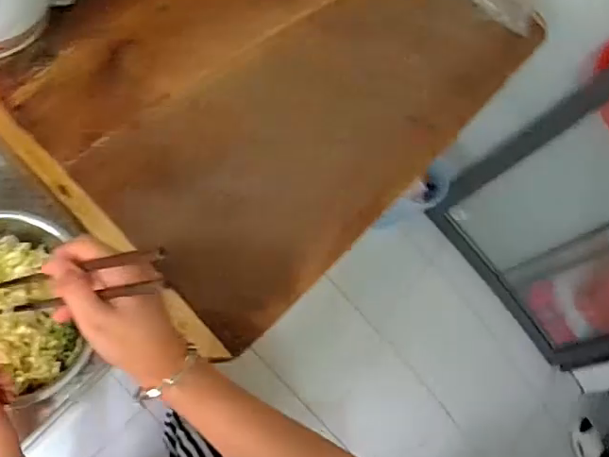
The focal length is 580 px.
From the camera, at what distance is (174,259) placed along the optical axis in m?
0.631

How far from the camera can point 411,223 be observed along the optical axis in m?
1.700

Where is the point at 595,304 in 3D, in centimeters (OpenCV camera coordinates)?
(87.7, 18.3, 155.9)

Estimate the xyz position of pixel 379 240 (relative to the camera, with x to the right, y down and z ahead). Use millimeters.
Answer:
(211, 30, 1634)

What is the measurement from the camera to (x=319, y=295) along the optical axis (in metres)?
1.560

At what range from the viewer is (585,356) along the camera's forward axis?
1.679 meters

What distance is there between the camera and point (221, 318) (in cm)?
62.7

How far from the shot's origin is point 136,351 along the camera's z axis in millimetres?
373

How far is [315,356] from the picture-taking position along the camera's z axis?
60.61 inches

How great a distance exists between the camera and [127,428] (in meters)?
1.198

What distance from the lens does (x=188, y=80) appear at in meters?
0.691
